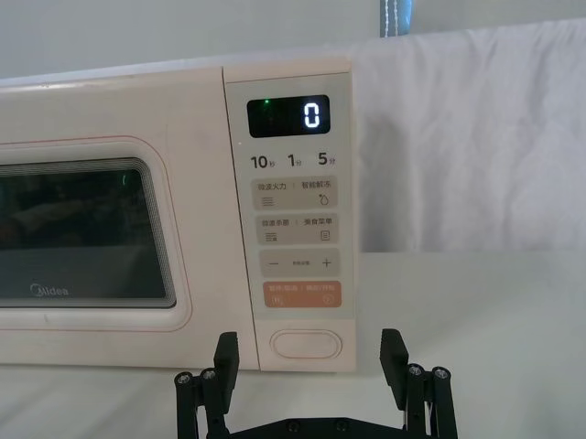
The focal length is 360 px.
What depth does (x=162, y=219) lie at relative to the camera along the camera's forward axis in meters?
0.27

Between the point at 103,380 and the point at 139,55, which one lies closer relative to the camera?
the point at 103,380

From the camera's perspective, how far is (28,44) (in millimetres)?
783

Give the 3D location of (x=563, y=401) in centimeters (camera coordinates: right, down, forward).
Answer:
(20.7, 13.7, 27.2)

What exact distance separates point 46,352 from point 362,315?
0.31m

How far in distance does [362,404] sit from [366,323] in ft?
0.34

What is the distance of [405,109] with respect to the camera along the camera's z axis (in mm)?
542

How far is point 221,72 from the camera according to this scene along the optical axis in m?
0.23

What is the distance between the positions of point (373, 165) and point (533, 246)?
29.3 centimetres

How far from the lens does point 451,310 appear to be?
1.272ft

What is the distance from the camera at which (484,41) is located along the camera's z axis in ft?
1.65

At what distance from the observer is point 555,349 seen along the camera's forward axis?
32.3cm

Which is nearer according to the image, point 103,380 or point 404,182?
point 103,380

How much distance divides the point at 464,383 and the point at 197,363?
8.81 inches

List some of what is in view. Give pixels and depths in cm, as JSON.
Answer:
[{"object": "button", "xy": [307, 344], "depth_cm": 28.8}]

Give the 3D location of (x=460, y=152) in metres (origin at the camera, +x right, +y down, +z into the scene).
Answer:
(0.258, -0.107, 0.551)

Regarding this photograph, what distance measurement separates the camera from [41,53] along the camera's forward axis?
786 millimetres

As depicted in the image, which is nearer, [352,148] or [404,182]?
[352,148]
